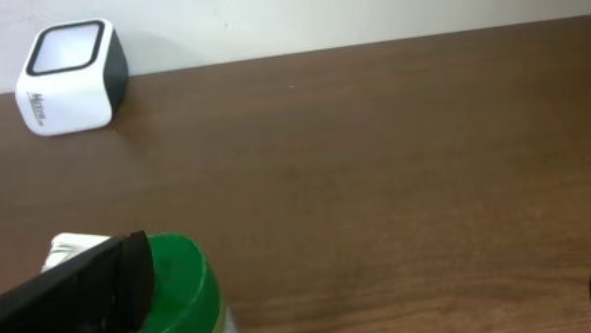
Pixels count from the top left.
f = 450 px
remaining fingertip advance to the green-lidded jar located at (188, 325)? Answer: About 6 centimetres.
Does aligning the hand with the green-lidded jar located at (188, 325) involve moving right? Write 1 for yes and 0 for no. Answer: 0
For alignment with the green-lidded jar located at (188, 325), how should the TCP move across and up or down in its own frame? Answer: Left by 7 centimetres, then down by 9 centimetres.
